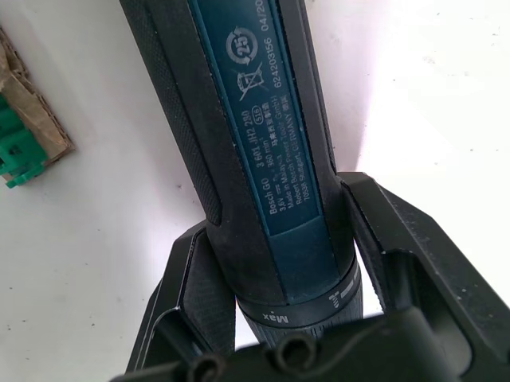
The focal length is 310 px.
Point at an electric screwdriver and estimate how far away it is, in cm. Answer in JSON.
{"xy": [231, 65], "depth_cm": 5.7}
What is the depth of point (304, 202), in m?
0.069
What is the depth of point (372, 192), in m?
0.072
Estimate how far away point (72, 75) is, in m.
0.080
